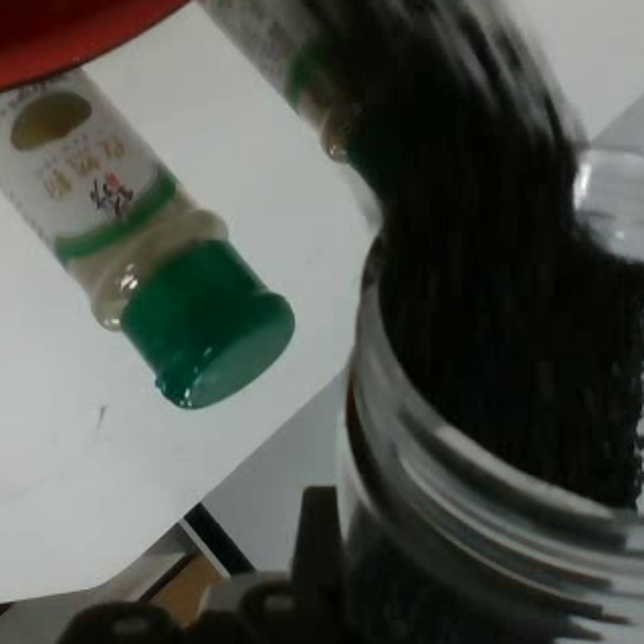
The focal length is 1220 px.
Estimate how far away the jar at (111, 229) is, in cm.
28.4
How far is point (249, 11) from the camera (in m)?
0.302
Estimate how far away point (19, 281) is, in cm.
41.0
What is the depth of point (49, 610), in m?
1.230
